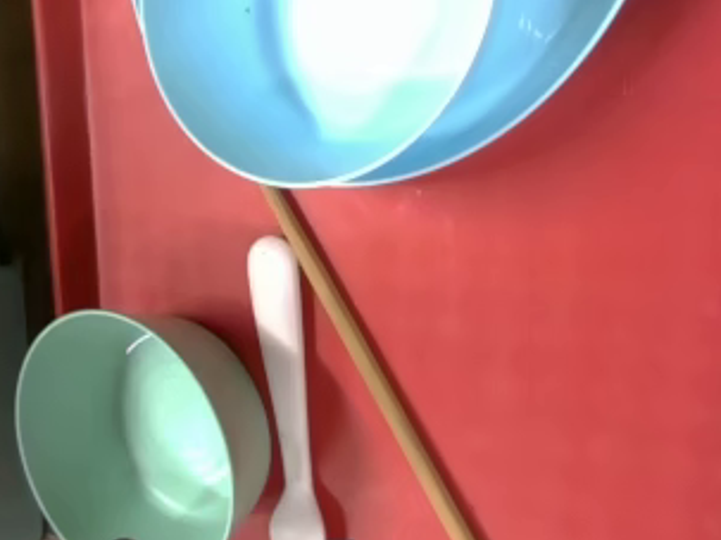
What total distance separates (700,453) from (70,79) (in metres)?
0.283

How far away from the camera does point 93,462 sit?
33.6cm

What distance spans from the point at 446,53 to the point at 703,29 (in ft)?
0.235

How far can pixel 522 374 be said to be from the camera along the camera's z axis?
26.9 centimetres

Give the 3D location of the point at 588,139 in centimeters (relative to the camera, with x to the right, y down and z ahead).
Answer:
(6.7, -3.9, 24.9)

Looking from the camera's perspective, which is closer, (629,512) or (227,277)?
(629,512)

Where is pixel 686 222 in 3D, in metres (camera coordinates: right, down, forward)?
(0.092, -0.014, 0.241)

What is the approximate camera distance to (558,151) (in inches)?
9.95

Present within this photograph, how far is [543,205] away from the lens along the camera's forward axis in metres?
0.258

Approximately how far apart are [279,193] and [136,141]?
0.079 metres

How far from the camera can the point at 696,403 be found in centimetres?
24.7

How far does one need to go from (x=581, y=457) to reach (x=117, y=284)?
0.208 m

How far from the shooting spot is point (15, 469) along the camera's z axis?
0.382m

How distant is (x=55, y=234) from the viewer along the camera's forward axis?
1.107 ft

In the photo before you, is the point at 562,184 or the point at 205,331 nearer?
the point at 562,184

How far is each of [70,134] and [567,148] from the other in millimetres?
213

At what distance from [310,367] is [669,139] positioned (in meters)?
0.147

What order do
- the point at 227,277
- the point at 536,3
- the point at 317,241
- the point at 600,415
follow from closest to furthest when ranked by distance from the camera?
the point at 536,3 < the point at 600,415 < the point at 317,241 < the point at 227,277

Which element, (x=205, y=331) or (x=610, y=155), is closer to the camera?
(x=610, y=155)

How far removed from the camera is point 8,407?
0.374 metres

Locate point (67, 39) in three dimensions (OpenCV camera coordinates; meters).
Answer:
(-0.130, -0.103, 0.330)

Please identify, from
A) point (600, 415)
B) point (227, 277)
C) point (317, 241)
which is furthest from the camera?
point (227, 277)

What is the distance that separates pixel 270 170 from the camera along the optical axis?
0.829 ft
